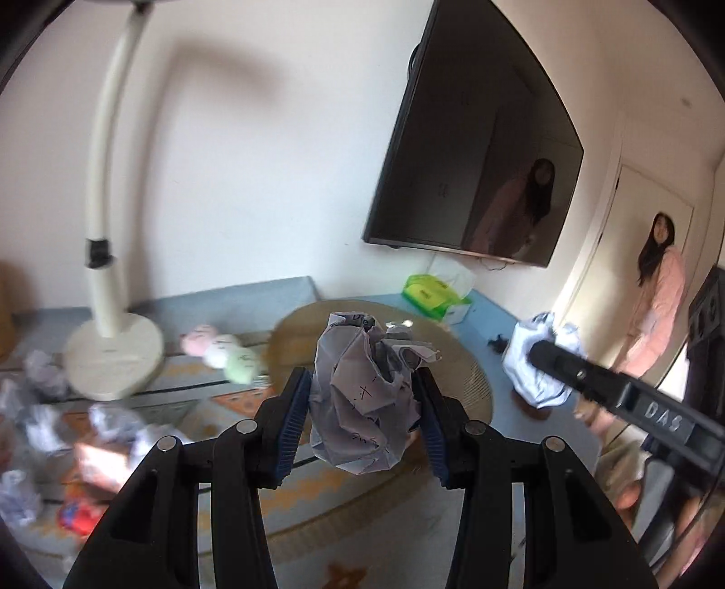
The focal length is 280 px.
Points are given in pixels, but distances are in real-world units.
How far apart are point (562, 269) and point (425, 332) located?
148.4 centimetres

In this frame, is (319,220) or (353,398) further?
(319,220)

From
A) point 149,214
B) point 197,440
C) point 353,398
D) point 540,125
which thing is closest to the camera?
point 353,398

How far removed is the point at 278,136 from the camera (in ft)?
1.064

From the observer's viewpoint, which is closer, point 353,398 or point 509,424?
point 353,398

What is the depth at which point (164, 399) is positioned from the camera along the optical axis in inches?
9.54

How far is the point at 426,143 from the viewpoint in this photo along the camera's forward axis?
347 mm

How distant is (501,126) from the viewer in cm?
40.4

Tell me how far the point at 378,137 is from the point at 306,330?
32.8cm

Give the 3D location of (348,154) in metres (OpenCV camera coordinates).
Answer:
(-0.018, -0.233, 0.396)

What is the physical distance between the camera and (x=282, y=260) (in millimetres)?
439

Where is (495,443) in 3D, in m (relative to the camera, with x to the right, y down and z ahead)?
(0.039, 0.041, 0.066)

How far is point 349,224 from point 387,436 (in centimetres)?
42.1

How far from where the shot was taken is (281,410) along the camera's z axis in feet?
0.280

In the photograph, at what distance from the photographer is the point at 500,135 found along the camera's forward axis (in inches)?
16.36

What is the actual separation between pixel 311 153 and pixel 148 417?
0.404 m

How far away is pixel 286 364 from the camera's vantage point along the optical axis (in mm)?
314

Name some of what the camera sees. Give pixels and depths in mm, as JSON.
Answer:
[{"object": "round tan woven basket", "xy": [458, 363], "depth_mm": 352}, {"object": "green tissue pack", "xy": [431, 295], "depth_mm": 588}, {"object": "wall TV", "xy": [476, 159], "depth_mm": 414}]
